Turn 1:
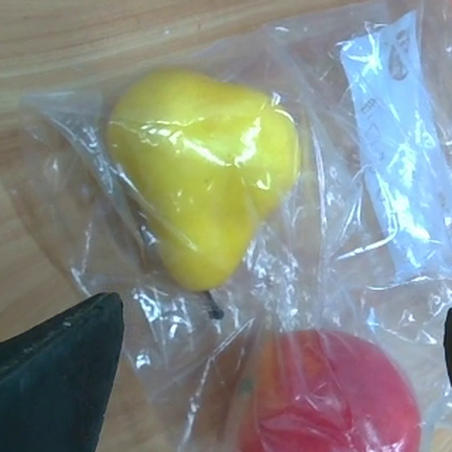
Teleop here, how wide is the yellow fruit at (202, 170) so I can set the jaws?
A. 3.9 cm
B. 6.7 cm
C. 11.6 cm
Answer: B
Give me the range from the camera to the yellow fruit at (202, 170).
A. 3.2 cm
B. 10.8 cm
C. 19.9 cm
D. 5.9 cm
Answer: C
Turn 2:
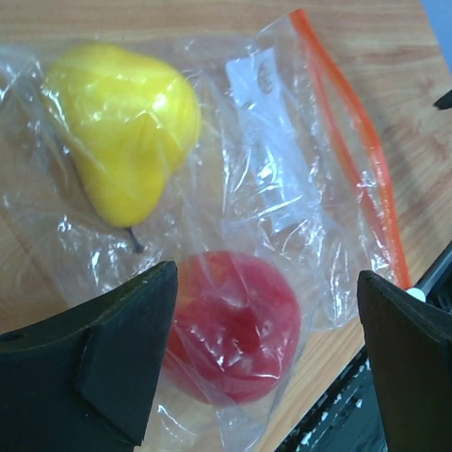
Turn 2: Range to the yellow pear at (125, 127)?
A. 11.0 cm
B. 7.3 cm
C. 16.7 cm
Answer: C
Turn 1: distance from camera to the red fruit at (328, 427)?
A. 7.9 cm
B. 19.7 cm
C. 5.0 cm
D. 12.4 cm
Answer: B
